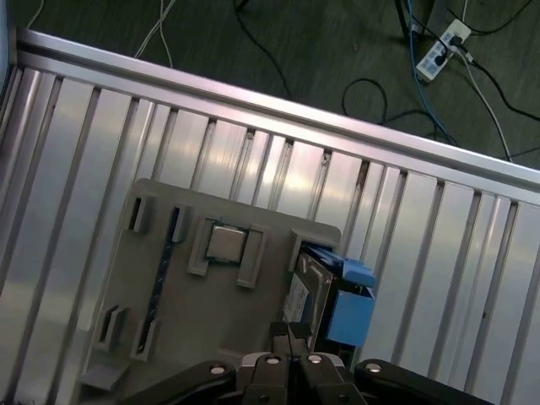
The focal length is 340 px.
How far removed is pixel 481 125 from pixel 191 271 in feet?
4.21

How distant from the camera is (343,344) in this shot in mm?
177

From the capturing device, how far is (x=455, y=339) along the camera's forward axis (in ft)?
1.10

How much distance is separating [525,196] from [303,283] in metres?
0.26

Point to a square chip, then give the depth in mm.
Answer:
[225,241], 315 mm

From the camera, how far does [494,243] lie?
0.34m

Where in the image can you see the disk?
(305, 291)

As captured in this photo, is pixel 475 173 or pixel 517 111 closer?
pixel 475 173

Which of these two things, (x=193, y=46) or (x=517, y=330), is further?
(x=193, y=46)

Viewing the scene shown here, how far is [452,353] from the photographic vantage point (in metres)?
0.34

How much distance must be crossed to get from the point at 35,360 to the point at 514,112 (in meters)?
1.52

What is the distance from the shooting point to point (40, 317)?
12.87 inches

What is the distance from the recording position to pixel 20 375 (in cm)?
32.6

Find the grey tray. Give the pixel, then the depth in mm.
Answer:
(220, 313), 321 mm

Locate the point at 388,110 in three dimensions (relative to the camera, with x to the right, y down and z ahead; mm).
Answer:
(431, -344, 1192)

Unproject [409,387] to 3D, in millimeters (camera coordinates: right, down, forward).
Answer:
(42, 54, 98)

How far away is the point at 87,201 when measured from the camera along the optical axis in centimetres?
33.1

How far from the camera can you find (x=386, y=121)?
1.19 m

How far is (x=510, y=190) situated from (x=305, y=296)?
10.27 inches

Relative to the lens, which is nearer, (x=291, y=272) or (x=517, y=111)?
(x=291, y=272)
